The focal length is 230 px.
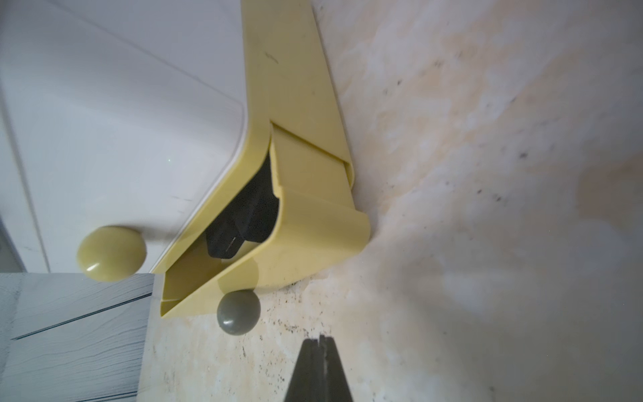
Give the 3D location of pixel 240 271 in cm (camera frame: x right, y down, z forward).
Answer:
(-3.8, 2.7, 11.0)

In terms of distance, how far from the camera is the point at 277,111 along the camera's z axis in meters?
0.103

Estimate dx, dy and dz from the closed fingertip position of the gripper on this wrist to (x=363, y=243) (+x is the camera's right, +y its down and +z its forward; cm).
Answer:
(2.3, -3.6, 2.2)

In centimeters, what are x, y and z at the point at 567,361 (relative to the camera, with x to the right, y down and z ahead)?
(7.8, 4.3, 7.0)

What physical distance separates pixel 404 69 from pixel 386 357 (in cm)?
14.3

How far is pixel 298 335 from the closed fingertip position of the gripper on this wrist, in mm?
73

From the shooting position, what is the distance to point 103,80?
0.063 meters

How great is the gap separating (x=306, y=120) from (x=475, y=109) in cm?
7.8

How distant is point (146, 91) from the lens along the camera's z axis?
68 millimetres

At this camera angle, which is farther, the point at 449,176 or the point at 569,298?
the point at 449,176

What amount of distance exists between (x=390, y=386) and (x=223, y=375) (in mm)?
205

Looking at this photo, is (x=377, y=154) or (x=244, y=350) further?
(x=244, y=350)

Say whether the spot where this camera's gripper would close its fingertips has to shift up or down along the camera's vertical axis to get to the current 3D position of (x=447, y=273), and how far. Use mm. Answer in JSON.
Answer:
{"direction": "up", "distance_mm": 26}

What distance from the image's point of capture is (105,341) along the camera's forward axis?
0.554 metres

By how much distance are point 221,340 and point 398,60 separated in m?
0.292

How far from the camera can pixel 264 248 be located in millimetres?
89

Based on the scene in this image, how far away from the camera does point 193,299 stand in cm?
14.9

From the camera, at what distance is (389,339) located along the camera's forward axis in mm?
113

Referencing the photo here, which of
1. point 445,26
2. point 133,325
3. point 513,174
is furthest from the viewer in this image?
point 133,325

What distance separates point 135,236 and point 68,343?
0.673 metres

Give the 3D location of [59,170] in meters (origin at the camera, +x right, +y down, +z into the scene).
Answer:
(-0.092, -0.014, 0.080)

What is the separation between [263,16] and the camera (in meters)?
0.129

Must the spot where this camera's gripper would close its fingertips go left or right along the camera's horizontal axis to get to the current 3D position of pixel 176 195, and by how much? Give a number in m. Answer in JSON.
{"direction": "left", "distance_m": 0.066}

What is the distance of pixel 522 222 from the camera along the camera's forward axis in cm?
8.2

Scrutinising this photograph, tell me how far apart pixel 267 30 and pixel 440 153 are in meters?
0.112

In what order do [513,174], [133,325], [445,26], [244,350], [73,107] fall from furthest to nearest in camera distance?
[133,325]
[244,350]
[445,26]
[513,174]
[73,107]
